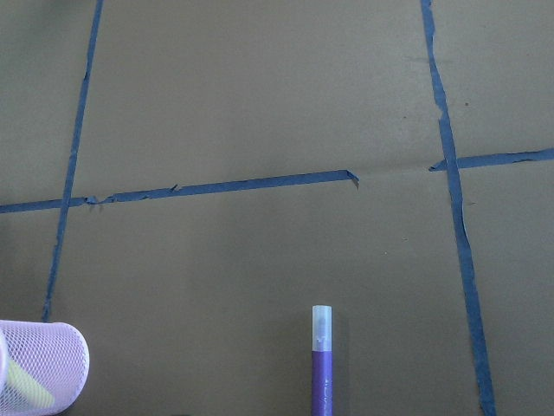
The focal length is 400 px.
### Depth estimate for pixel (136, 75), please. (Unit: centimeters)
47.7

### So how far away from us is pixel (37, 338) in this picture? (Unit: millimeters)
337

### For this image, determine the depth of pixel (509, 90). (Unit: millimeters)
363

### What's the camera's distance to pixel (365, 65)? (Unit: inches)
16.0

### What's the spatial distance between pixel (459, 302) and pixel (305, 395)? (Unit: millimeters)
143

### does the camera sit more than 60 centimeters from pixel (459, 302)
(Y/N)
N

